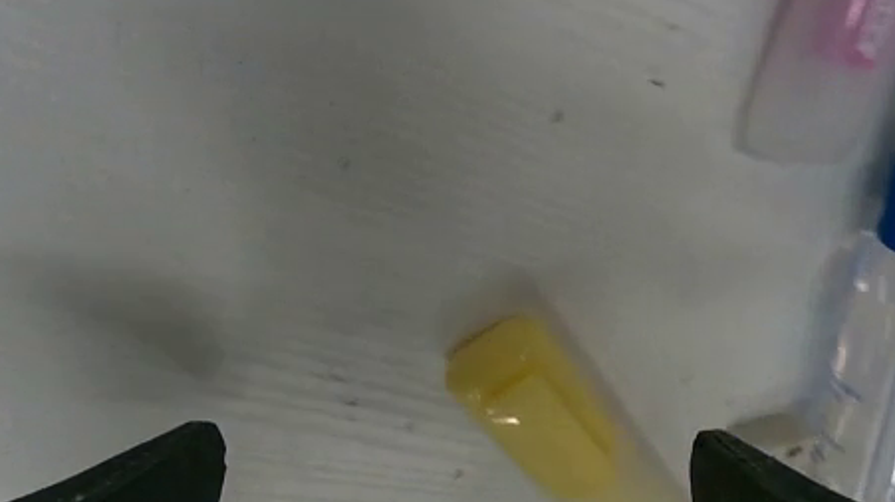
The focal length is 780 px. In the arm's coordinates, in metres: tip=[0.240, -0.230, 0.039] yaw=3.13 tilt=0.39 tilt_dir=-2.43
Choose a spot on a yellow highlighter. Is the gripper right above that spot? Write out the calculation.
Yellow highlighter: pixel (512, 374)
Where the gripper would land: (424, 371)
Offset right in the picture ≈ 0.015 m
Offset up in the picture ≈ 0.006 m
Picture right, in the arm's axes = (cos(yaw), sin(yaw)) = (cos(3.13), sin(3.13)) = (-1.000, 0.012)
Picture up, in the arm's axes = (-sin(yaw), cos(yaw)) = (-0.012, -1.000)
Move = offset right × picture right + offset up × picture up = 0.015 × (-1.000, 0.012) + 0.006 × (-0.012, -1.000) = (-0.015, -0.006) m
Target = tip + move = (0.240, -0.230) + (-0.015, -0.006) = (0.225, -0.236) m
Distance to move = √((-0.015)² + (-0.006)²) = 0.016 m
Lined up (within 0.02 m)? 0.016 < 0.02, so yes
